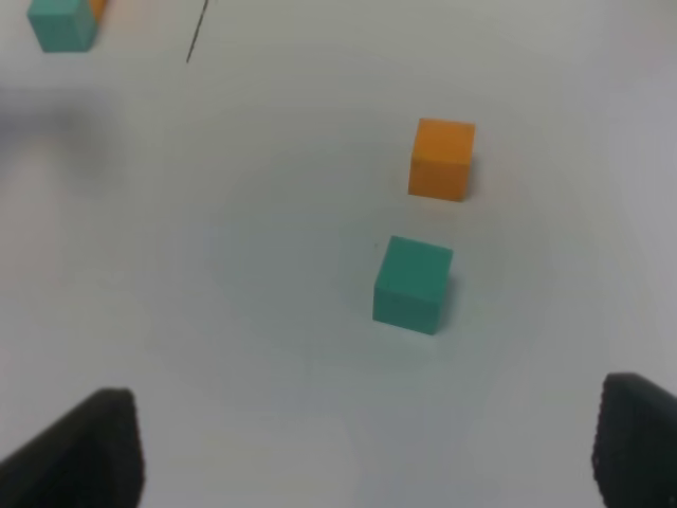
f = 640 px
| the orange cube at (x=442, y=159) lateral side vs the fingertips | right |
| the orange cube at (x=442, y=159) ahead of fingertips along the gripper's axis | 33.2 cm |
